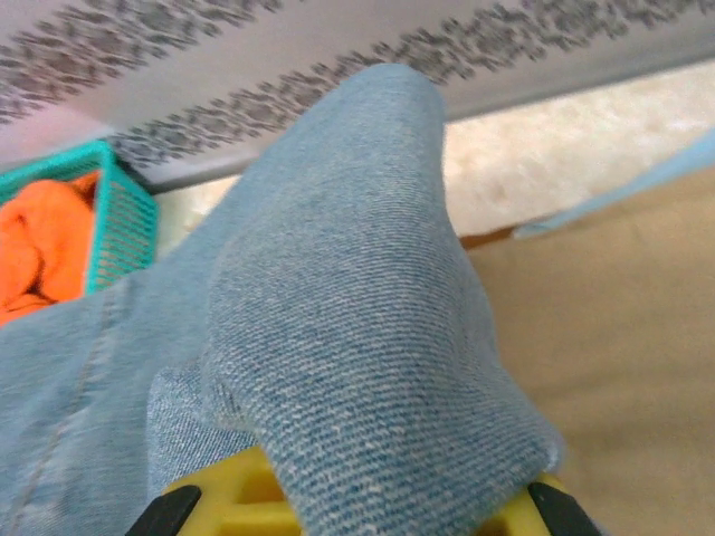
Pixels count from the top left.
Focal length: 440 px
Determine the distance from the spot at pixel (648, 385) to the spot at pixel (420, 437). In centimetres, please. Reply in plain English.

Going straight from the spot at pixel (648, 385) to the spot at pixel (420, 437) covers 24.7 cm.

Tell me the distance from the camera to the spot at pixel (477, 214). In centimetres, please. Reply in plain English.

Along the camera's viewing axis, the spot at pixel (477, 214) is 40.4 cm out.

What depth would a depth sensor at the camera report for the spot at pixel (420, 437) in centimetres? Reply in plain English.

The estimated depth of the spot at pixel (420, 437) from the camera is 6.0 cm.

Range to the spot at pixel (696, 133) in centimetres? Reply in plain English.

The estimated depth of the spot at pixel (696, 133) from the camera is 34.0 cm.

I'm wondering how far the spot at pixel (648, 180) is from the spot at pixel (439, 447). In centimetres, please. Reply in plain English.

The vector from the spot at pixel (439, 447) to the spot at pixel (648, 180) has a length of 29.1 cm.

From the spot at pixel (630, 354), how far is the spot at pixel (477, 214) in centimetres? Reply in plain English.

The vector from the spot at pixel (630, 354) to the spot at pixel (477, 214) has a length of 19.1 cm.

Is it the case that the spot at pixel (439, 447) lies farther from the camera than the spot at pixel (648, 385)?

no

